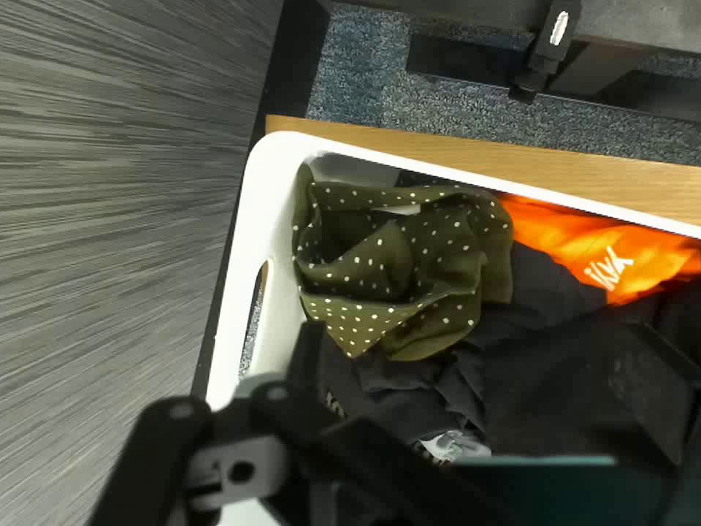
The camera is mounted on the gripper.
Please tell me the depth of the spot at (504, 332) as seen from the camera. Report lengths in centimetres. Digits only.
39.7
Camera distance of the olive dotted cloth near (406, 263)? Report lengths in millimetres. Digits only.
405
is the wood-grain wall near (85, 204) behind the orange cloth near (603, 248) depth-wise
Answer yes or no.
Yes.
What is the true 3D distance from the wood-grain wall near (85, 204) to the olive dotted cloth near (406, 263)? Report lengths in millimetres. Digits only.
395
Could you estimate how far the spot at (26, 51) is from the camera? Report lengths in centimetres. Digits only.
46.0
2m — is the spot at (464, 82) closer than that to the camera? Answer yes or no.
Yes.
